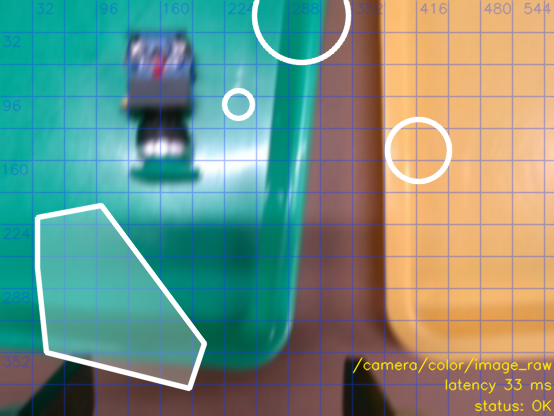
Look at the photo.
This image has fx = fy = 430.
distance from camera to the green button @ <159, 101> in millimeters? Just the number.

225

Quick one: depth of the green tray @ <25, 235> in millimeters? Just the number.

246

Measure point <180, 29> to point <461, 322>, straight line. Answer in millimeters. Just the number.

246

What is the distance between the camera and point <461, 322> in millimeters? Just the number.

266

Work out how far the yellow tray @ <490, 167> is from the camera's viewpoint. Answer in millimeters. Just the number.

277

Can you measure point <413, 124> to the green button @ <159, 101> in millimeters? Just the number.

153

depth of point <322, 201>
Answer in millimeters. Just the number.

267

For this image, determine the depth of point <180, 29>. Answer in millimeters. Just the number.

254

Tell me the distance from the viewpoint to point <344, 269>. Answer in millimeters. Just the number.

270

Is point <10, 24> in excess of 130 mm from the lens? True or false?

True.

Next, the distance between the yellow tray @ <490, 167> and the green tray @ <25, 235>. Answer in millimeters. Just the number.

289

